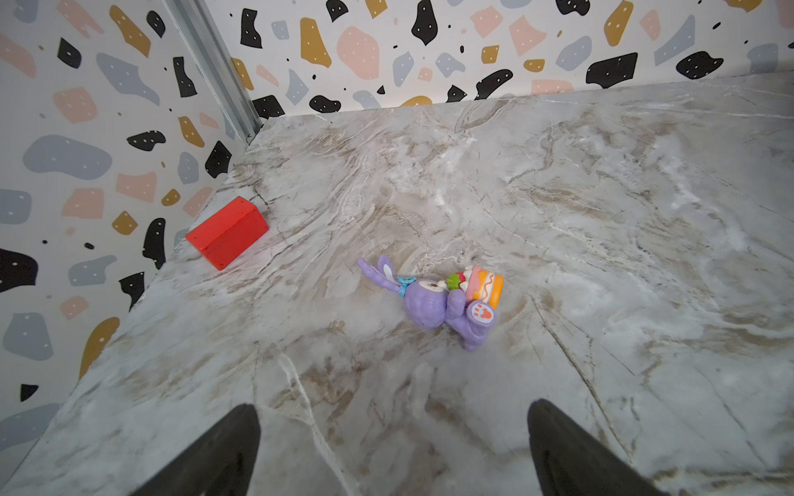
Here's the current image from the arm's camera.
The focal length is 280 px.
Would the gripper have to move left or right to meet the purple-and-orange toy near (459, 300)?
Right!
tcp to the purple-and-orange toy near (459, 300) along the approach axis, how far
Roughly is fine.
The purple-and-orange toy near (459, 300) is 7 centimeters ahead.
